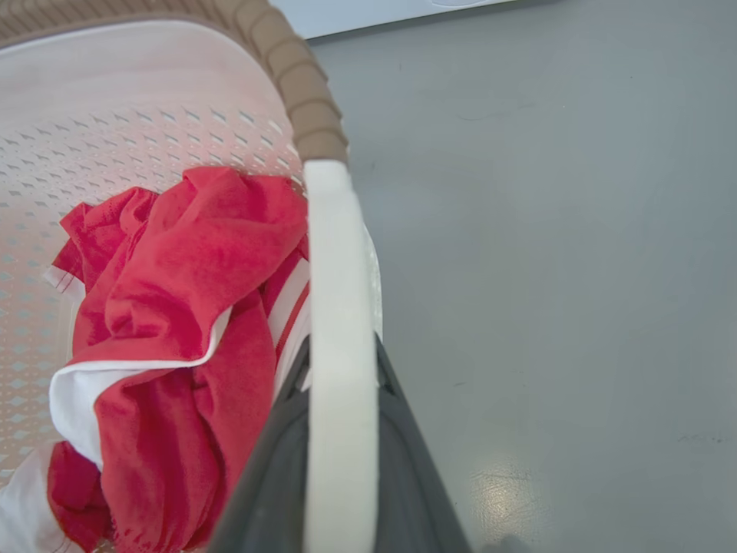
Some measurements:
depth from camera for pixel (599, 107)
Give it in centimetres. 20.6 centimetres.
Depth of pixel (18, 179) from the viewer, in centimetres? Looks like 18.2 centimetres.
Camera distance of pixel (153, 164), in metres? That's 0.175 metres.
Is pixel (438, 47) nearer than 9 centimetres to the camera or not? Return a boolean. False
